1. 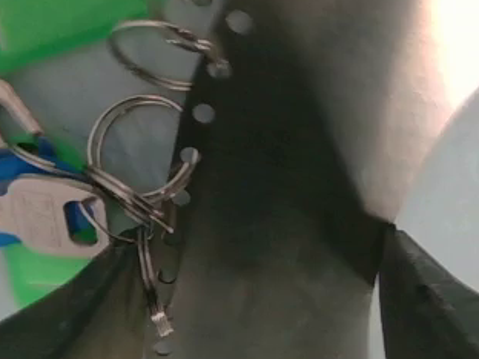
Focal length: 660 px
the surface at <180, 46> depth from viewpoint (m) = 0.136
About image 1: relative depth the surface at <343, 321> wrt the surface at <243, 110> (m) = 0.021
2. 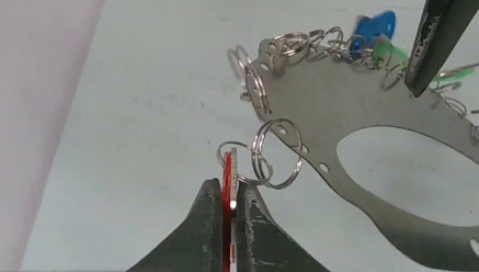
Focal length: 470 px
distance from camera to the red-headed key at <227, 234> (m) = 0.101
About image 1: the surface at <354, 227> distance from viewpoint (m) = 0.148
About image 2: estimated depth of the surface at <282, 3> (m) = 0.520
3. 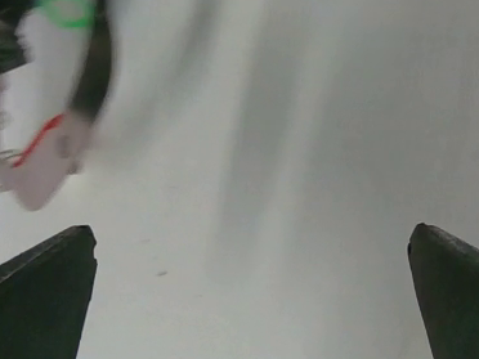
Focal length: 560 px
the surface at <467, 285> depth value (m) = 0.108
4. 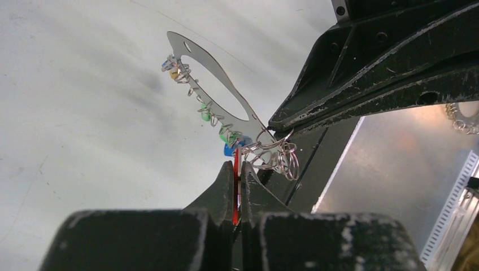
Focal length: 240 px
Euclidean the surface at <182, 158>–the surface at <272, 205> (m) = 0.350
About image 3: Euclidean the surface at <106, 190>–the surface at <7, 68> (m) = 0.102
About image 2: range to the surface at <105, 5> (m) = 0.698
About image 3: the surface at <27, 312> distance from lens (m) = 0.105
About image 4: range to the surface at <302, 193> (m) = 0.481
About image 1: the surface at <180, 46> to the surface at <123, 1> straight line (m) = 0.014
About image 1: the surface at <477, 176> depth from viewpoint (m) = 0.144
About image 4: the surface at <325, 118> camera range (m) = 0.134
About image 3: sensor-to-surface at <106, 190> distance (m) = 0.325
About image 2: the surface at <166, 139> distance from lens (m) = 0.589
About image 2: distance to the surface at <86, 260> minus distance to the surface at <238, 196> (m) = 0.514
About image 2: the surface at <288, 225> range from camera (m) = 0.475
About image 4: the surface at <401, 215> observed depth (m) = 0.565
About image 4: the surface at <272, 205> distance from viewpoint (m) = 0.082
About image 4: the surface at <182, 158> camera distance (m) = 0.413
